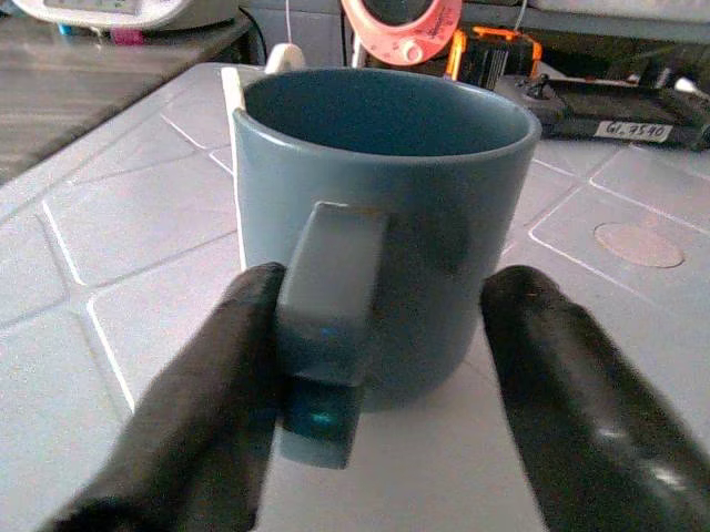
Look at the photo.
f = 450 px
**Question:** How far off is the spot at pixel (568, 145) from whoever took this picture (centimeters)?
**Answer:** 36.1 centimeters from the camera.

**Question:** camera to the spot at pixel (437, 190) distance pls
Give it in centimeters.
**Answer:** It's about 9.6 centimeters away.

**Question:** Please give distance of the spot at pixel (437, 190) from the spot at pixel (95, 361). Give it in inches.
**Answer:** Best guess: 4.8 inches.

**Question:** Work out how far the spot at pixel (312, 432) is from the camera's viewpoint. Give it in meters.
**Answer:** The camera is 0.083 meters from the spot at pixel (312, 432).

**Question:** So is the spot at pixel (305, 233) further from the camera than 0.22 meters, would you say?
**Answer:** no

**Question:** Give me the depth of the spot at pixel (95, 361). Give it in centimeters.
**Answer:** I'd say 14.6 centimeters.

